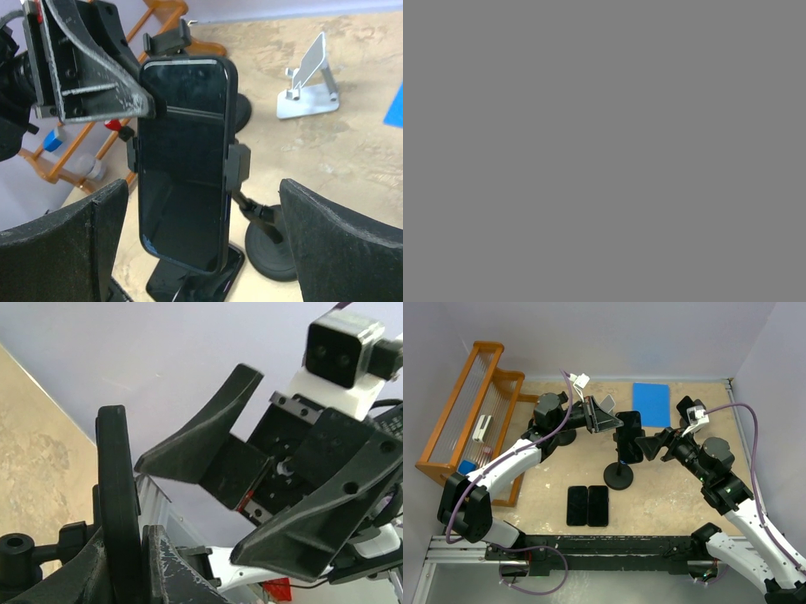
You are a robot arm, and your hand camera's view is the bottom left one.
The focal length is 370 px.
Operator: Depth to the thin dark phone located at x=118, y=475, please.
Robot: I'd say 12.6 centimetres.
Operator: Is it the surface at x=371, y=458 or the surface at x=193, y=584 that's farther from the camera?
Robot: That would be the surface at x=371, y=458.
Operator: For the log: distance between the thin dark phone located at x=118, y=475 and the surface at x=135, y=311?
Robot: It's about 57.6 centimetres.
